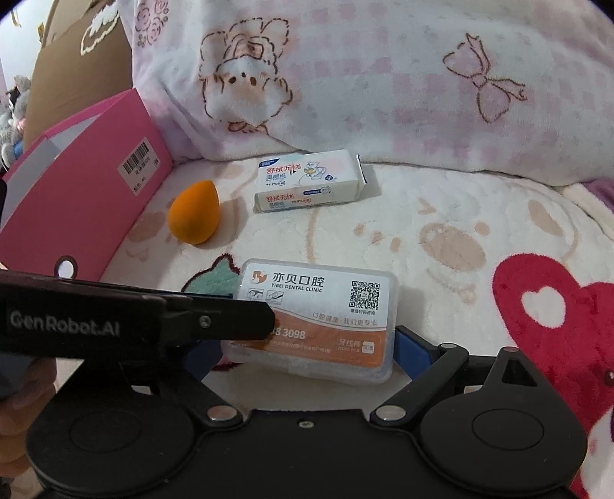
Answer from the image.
Give the 3D distance separating the spot at pixel x=248, y=369 and the spot at pixel x=495, y=374. Give it in inches. Roughly is fine. Digits only. -> 5
Need the camera-distance difference: the spot at pixel x=285, y=374 minus the spot at pixel x=332, y=427. Give it in inches. Roughly is fine. Digits only. -> 3
Camera-to-spot at pixel x=495, y=374 range in inches? Roughly is fine. Digits only. -> 3
So how far away from us is the spot at pixel x=305, y=458 in this picture in inches? Roughly is fine. Digits only. -> 2
Please verify whether the lens is less than 7.1 inches from the spot at pixel x=294, y=312. Write 1 for yes and 0 for no. -> 1
Do you think the spot at pixel x=141, y=210 or the spot at pixel x=248, y=369 is closer to the camera? -> spot at pixel x=248, y=369
